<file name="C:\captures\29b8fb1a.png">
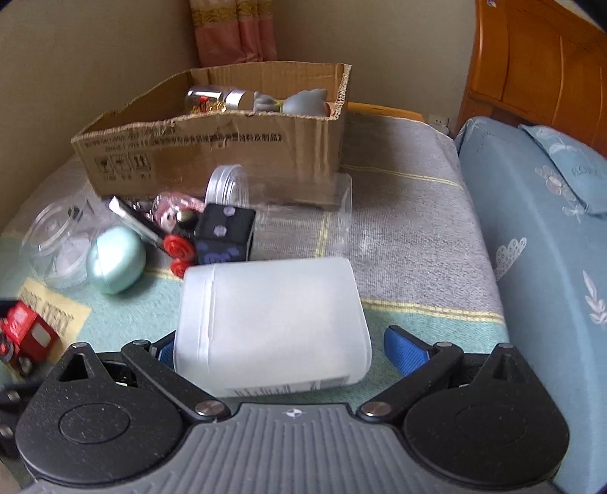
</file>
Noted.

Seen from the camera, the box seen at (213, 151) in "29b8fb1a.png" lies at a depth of 0.192 m.
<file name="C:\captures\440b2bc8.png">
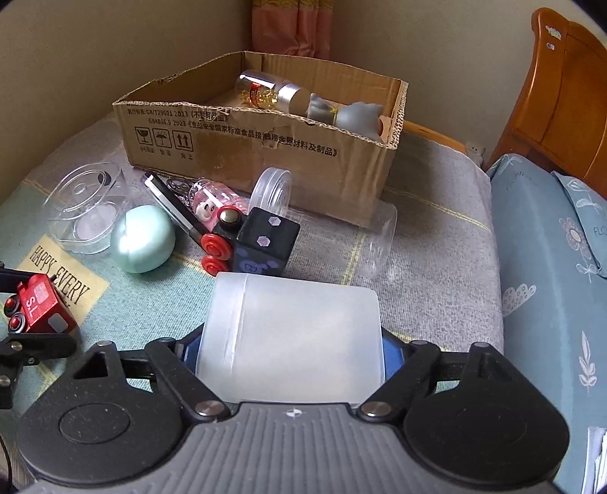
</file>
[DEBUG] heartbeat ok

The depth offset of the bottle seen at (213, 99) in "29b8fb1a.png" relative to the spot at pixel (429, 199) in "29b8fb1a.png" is 0.054 m.
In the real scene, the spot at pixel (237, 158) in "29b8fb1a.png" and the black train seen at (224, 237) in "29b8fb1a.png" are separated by 0.081 m, point to point.
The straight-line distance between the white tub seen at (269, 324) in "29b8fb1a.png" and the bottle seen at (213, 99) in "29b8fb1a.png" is 0.293 m.
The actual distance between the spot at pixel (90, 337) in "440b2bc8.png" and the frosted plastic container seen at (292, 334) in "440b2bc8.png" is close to 0.141 m.
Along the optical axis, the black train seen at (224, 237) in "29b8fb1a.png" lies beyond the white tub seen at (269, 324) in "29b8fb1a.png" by 0.033 m.
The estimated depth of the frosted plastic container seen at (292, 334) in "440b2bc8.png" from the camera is 0.109 m.
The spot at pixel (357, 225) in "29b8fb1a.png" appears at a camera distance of 0.211 m.
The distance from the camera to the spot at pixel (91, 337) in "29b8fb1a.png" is 0.152 m.
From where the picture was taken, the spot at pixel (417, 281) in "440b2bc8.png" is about 0.197 m away.
